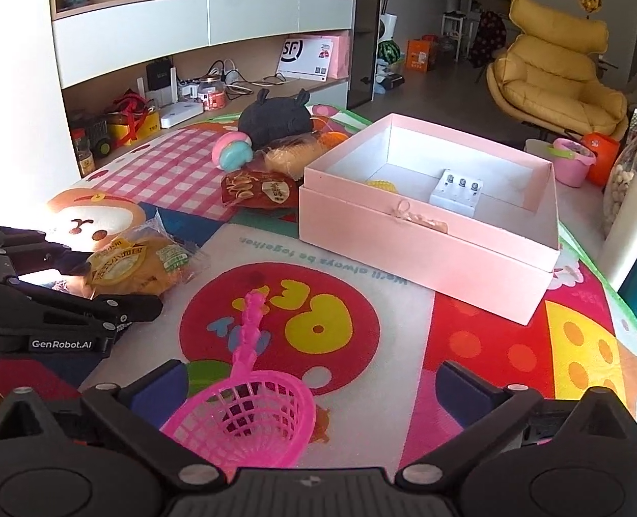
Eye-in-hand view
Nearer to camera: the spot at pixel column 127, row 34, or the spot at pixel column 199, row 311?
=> The spot at pixel column 199, row 311.
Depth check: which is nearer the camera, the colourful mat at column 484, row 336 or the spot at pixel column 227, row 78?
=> The colourful mat at column 484, row 336.
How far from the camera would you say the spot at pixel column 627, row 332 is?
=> 28 cm.
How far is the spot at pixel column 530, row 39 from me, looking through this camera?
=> 171 cm.
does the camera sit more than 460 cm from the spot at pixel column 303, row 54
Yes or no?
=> No.
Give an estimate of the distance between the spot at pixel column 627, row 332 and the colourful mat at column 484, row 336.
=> 20 cm.
